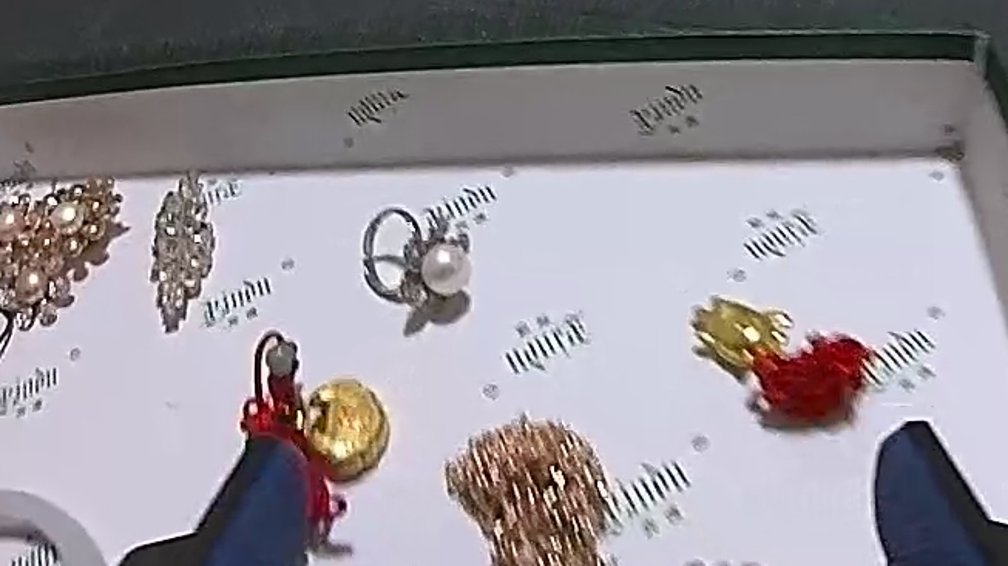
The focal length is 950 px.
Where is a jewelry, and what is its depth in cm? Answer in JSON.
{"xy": [531, 483], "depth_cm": 17.2}
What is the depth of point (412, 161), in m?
0.241
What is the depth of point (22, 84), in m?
0.241
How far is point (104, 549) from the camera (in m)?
0.166
